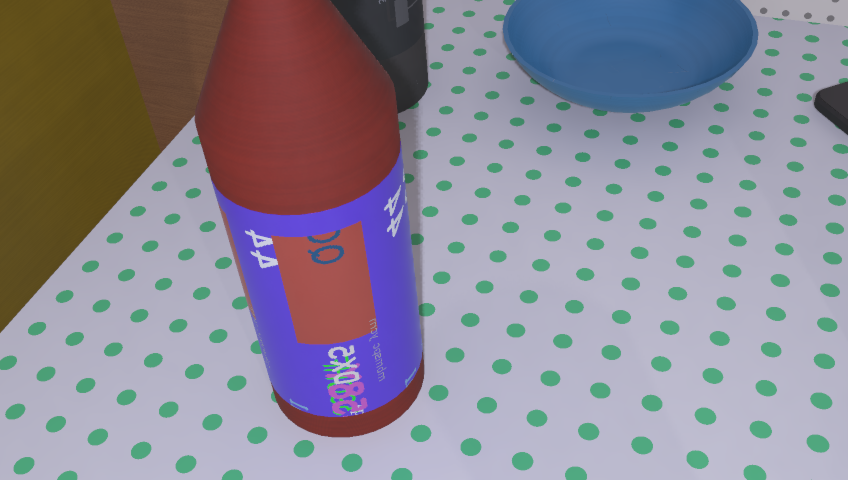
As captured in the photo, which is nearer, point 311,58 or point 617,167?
point 311,58

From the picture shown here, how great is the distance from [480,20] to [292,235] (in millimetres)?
363

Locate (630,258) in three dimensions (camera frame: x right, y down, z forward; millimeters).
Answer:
(102, 9, 458)

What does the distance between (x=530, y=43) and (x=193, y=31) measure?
1.55 metres

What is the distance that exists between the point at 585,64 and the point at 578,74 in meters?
0.01

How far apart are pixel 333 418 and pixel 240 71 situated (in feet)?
0.53

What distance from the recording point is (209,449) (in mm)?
393

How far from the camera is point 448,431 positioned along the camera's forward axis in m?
0.39

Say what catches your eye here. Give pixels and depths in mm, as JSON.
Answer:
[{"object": "bowl", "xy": [630, 49], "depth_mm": 587}]

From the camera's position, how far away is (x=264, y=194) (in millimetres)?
301

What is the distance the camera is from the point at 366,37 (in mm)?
518

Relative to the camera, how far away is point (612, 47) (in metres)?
0.59

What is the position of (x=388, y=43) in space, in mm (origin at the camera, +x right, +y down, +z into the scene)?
(-20, -112, 526)

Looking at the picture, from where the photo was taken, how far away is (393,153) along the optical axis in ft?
1.04

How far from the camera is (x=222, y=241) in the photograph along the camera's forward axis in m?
0.49

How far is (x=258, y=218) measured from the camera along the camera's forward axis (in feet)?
1.02

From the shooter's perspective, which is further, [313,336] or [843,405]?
[843,405]

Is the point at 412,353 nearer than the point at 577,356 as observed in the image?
Yes
